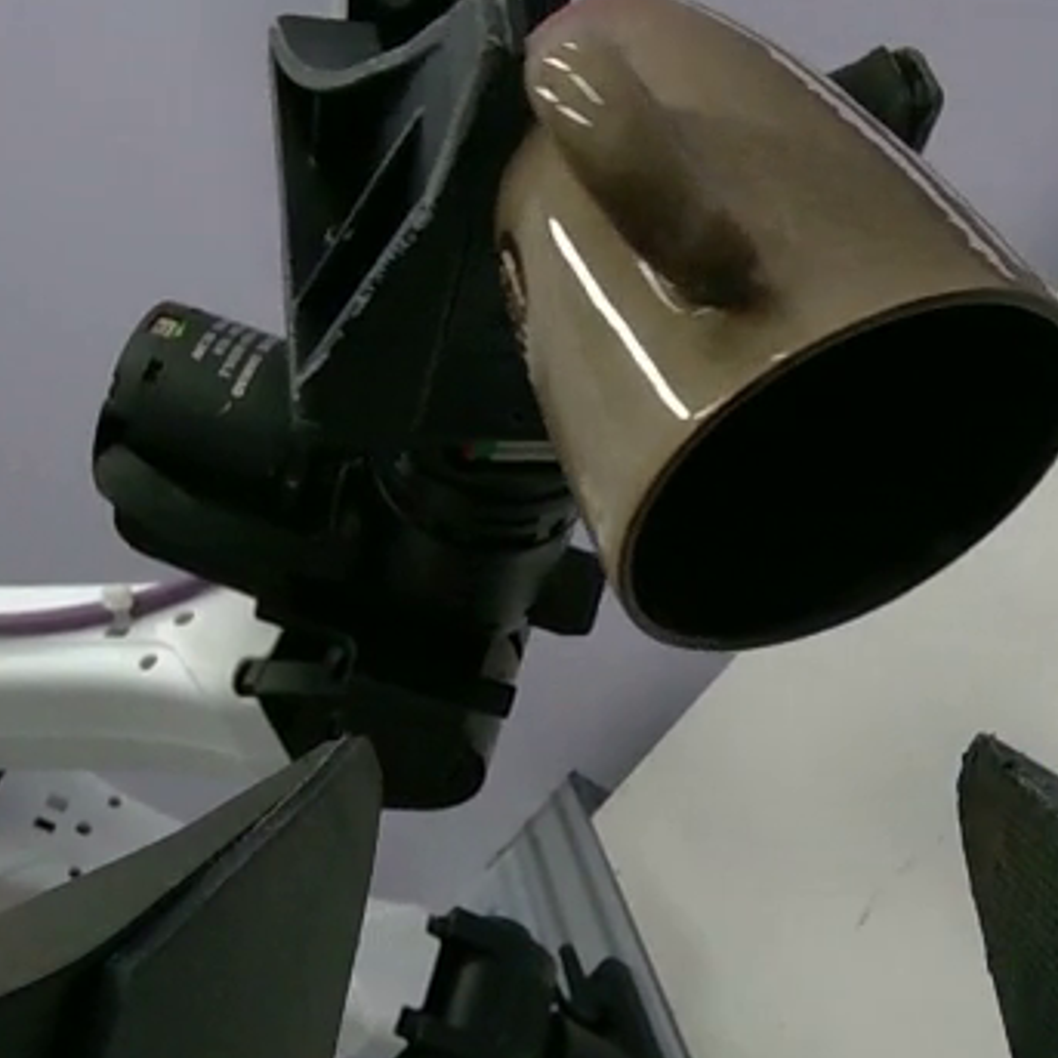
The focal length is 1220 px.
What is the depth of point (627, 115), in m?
0.14
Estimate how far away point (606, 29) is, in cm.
15.5
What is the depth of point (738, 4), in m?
0.72
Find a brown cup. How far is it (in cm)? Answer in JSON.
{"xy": [720, 195], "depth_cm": 13.4}
